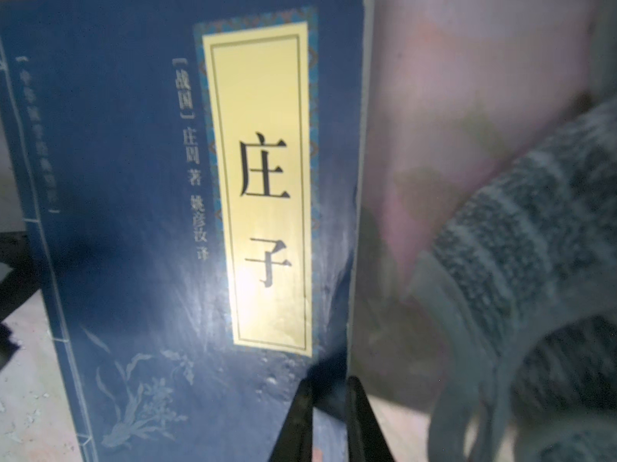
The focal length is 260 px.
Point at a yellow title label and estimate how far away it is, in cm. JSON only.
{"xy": [256, 60], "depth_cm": 6.8}
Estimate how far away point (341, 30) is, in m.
0.065
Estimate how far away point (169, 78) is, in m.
0.074
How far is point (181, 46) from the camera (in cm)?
7.1
